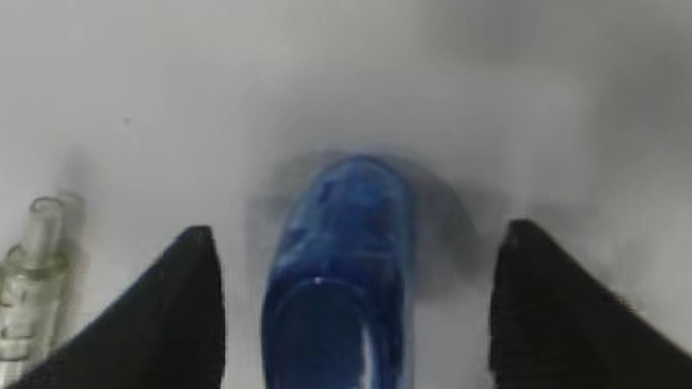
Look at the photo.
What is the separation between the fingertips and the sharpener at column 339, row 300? roughly 27 mm
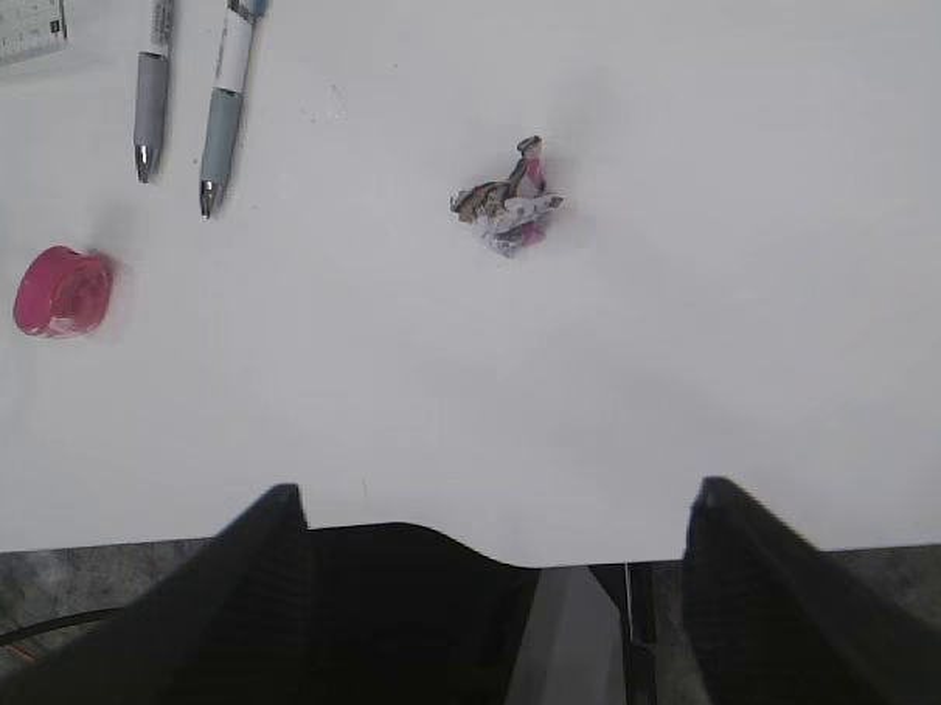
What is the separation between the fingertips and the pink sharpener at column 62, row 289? roughly 288 mm
